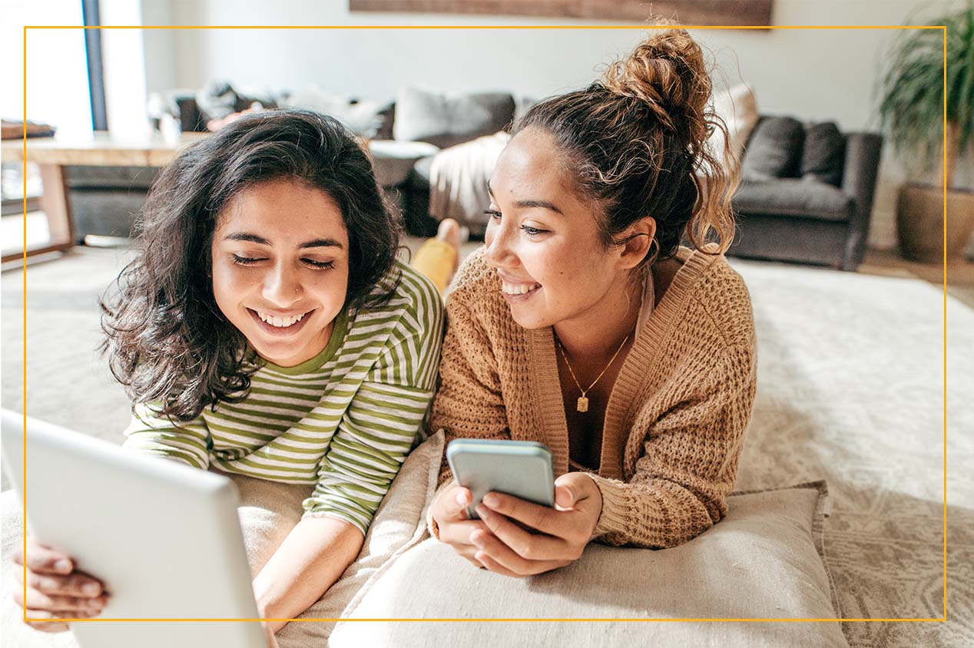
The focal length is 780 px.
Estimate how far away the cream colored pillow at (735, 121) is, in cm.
365.0
